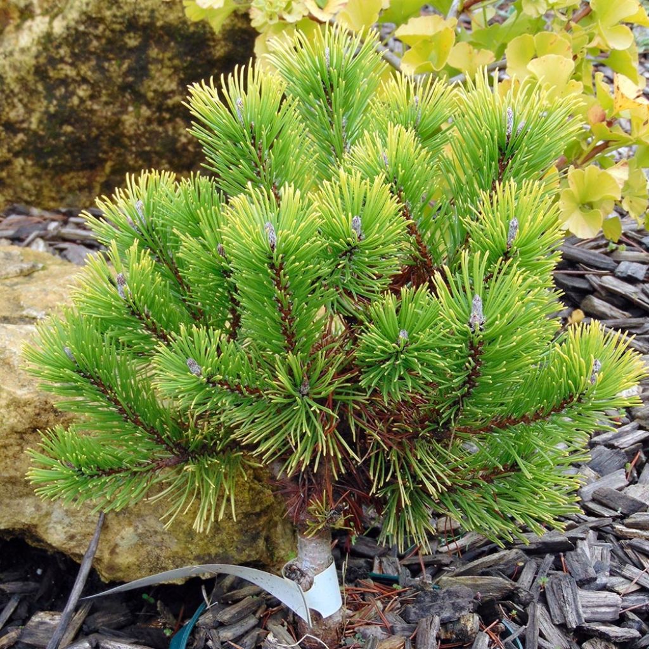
distance the reddish-brown branch near (513, 420) and the yellow ginkgo leaf near (587, 199)
In centimeters, please.
Answer:
28 cm
ok so the yellow ginkgo leaf near (587, 199) and the reddish-brown branch near (513, 420), which one is further away from the camera in this shot
Answer:
The yellow ginkgo leaf
Checking: how far is point (63, 83) from my camera right now (centimeters)?
Answer:
124 cm
When you look at this picture and think about how far things are from the camera, which would you say is nearer, point (366, 551) or point (546, 260)?
Answer:
Point (546, 260)
